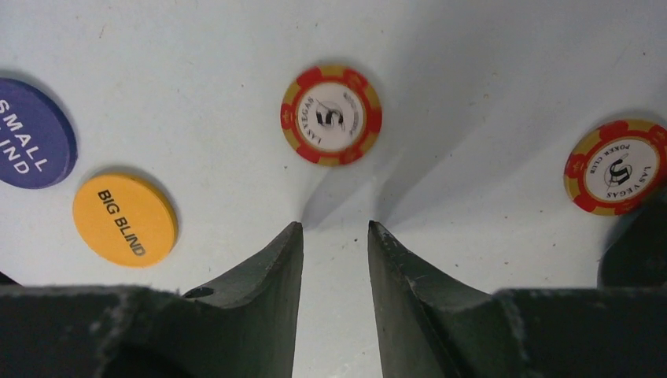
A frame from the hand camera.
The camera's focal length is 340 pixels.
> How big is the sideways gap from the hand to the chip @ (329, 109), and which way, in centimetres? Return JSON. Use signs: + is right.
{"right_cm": -0.2}
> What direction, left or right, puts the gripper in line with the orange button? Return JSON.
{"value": "left"}
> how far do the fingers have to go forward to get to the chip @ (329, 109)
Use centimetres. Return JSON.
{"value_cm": 2.8}
